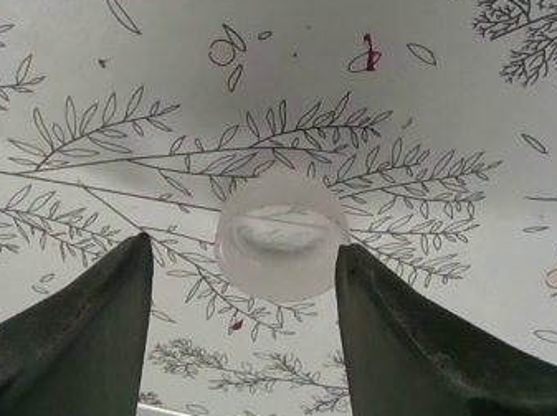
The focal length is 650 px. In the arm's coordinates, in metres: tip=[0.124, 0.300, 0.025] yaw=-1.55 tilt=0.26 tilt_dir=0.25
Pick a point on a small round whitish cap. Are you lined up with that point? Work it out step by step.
Small round whitish cap: pixel (283, 223)
Where the gripper would land: (247, 220)
Offset right in the picture ≈ 0.009 m
Offset up in the picture ≈ 0.000 m
Picture right, in the arm's axes = (cos(yaw), sin(yaw)) = (cos(-1.55), sin(-1.55)) = (0.021, -1.000)
Picture up, in the arm's axes = (-sin(yaw), cos(yaw)) = (1.000, 0.021)
Move = offset right · picture right + offset up · picture up = 0.009 · (0.021, -1.000) + 0.000 · (1.000, 0.021) = (0.000, -0.009) m
Target = tip + move = (0.124, 0.300) + (0.000, -0.009) = (0.124, 0.291) m
Length of the move = √(0.000² + (-0.009)²) = 0.009 m
Lined up (within 0.02 m)? 0.009 < 0.02, so yes
